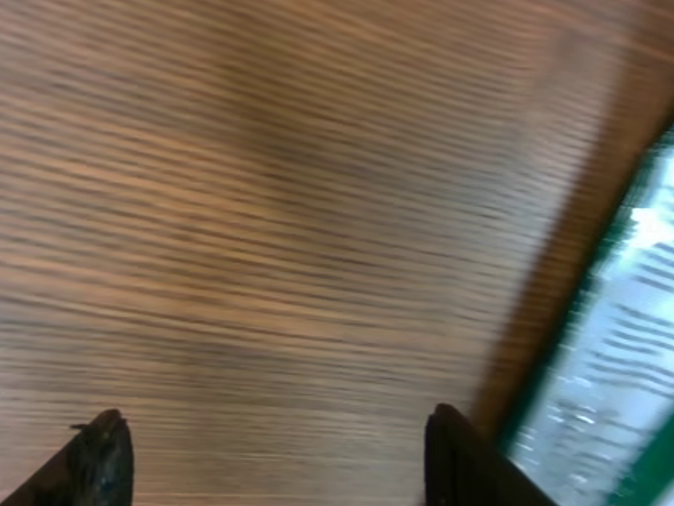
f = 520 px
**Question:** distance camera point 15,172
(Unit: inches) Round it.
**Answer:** 4 inches

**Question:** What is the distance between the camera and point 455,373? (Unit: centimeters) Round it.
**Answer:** 16 centimeters

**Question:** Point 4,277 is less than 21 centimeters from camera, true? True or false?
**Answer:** true

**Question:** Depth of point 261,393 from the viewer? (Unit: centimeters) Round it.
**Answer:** 14 centimeters

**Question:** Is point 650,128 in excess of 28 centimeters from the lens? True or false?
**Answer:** false

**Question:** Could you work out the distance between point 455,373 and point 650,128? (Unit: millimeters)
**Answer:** 91 millimeters

